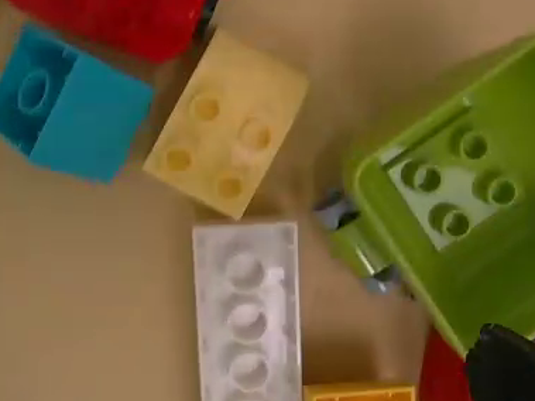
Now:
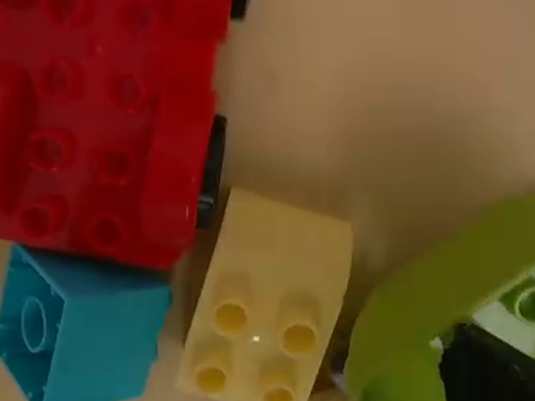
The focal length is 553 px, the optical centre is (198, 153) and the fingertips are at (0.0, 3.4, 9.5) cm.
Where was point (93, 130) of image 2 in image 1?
out of view
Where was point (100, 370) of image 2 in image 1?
[87, 134]
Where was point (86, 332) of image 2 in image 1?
[86, 93]
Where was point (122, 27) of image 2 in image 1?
out of view
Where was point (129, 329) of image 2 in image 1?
[116, 111]
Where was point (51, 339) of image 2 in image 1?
[54, 92]
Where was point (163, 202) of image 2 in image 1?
[172, 4]
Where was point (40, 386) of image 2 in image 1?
[34, 132]
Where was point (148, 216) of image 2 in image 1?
[158, 13]
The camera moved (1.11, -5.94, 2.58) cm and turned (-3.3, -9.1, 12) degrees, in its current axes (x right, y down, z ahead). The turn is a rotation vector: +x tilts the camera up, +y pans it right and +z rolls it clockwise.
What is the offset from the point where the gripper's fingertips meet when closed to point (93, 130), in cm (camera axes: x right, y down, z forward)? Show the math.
In image 1: out of view, so can't triangulate
Estimated depth ≈ 12.3 cm
Right of the camera = (x - centre x) × depth / focal length = (93 - 198) × 12.3 / 553 = -2.3 cm
Down from the camera = (y - centre y) × depth / focal length = (130 - 153) × 12.3 / 553 = -0.5 cm
From the fingertips = (right, down, depth) - fingertips = (-2.3, -0.5, 12.3) - (0.0, 3.4, 9.5) = (-2.3, -3.9, 2.8) cm
Is that point where the fingertips would close? no
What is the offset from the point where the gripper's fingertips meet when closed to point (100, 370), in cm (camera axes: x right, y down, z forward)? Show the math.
In image 1: (87, 134)
Lens distortion: small
With the camera's turn undone = (87, 134) rotated by (3.3, 9.1, -12) degrees = (171, 117)
Shift in y = 117 - 370 = -253 px
Pixels from centre = 117 - 153 = -36 px
Depth = (focal length × move down - pixels from centre × move ahead) / shift = (553 × (-5.94) - (-36) × 2.58) / (-253) = (-3284.82 - (-92.88)) / (-253) = -3191.94 / (-253) = 12.6 cm
Right of the camera = (x - centre x) × depth / focal length = (100 - 198) × 12.6 / 553 = -2.2 cm
Down from the camera = (y - centre y) × depth / focal length = (370 - 153) × 12.6 / 553 = 4.9 cm
From the fingertips = (right, down, depth) - fingertips = (-2.2, 4.9, 12.6) - (0.0, 3.4, 9.5) = (-2.2, 1.5, 3.1) cm
Is that point where the fingertips would close? no
